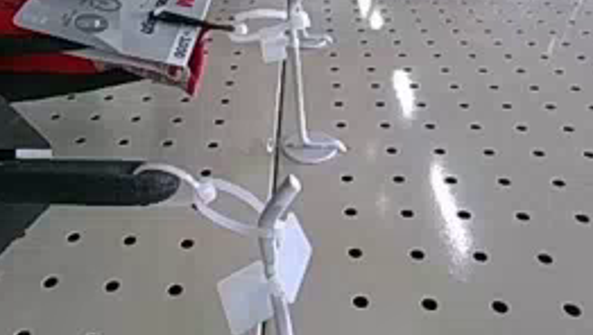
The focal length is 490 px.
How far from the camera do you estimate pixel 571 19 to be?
19.98 inches

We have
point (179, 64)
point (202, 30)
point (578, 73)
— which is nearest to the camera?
point (179, 64)

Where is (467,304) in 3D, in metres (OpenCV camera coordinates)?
(0.071, 0.058, 0.215)

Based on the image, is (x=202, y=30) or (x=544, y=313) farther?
(x=202, y=30)

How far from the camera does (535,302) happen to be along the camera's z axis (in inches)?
8.55

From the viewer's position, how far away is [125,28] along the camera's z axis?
0.243 m

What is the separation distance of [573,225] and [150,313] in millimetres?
209

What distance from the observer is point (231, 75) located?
390mm

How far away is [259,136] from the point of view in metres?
0.319

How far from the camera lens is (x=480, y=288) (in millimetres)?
222

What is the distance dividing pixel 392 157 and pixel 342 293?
0.111 meters

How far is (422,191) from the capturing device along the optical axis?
0.906ft

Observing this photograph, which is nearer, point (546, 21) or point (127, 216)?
point (127, 216)

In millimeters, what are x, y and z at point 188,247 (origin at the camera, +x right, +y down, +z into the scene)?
(-53, 40, 238)

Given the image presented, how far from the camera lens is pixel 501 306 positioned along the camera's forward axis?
21.7 cm

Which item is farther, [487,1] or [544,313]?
[487,1]

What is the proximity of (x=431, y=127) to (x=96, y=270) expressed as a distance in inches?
8.95

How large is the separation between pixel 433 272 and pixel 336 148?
10.4 centimetres

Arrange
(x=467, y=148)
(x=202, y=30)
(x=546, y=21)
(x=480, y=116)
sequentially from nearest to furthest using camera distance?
(x=202, y=30), (x=467, y=148), (x=480, y=116), (x=546, y=21)

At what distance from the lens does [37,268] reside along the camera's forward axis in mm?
219

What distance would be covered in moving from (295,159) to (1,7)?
0.178 meters

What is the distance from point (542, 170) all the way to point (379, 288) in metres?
0.137

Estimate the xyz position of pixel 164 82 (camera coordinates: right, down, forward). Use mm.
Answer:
(-68, -43, 246)
